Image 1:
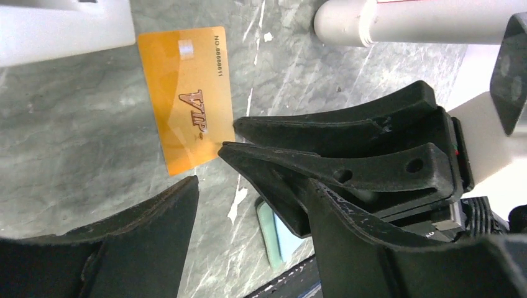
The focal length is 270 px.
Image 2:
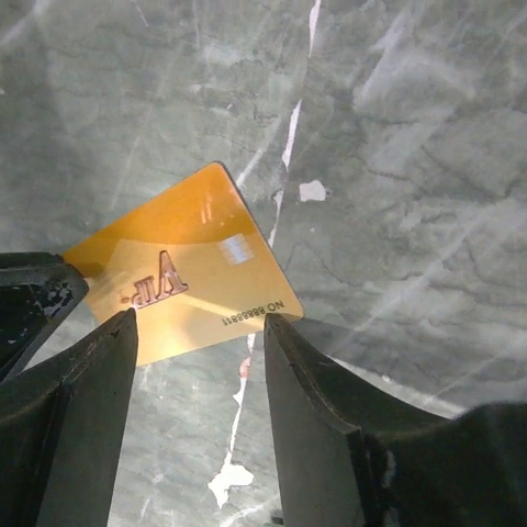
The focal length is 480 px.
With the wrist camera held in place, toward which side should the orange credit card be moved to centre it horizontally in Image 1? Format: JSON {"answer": "right"}
